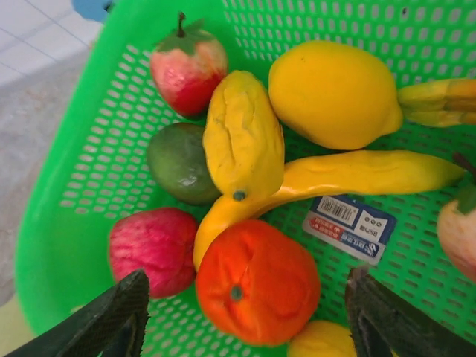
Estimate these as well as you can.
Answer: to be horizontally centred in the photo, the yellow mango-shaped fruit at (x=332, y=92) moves left.
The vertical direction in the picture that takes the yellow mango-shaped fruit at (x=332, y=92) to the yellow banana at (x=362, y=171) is down.
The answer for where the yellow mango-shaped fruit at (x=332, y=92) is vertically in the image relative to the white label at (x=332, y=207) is up.
